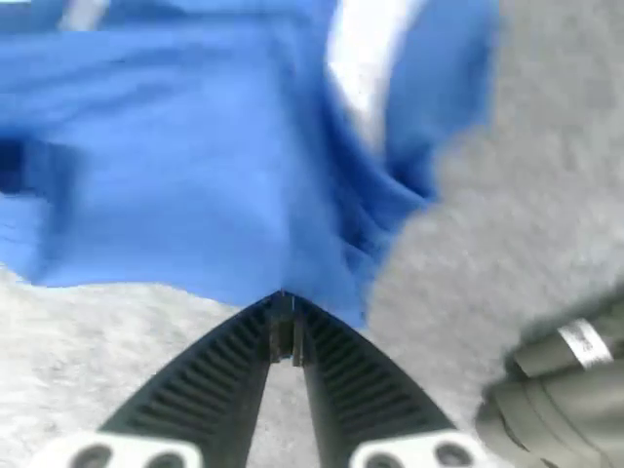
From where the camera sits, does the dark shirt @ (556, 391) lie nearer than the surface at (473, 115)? no
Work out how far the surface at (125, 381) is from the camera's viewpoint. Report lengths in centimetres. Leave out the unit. 19.2
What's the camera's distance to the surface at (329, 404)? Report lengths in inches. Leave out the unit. 3.5
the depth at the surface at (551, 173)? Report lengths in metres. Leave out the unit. 0.131
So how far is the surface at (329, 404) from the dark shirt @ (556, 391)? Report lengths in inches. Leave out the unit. 3.8
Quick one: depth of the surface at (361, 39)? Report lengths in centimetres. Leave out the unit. 11.8
